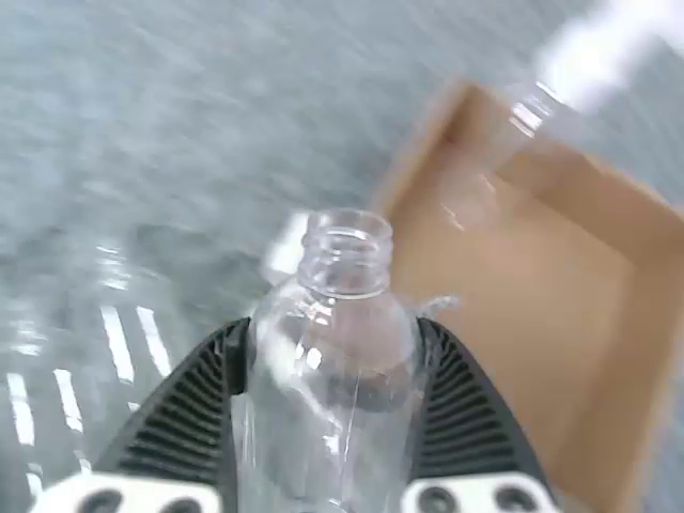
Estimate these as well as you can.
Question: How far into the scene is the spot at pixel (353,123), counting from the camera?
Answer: Somewhere near 303 mm.

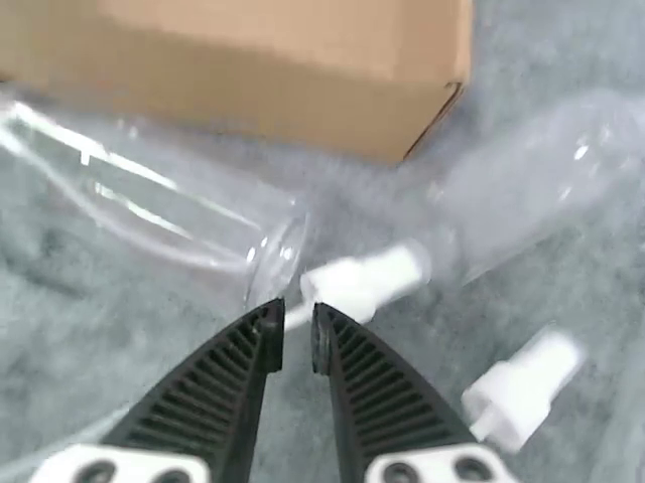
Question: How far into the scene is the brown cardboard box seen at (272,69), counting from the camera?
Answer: Somewhere near 135 mm.

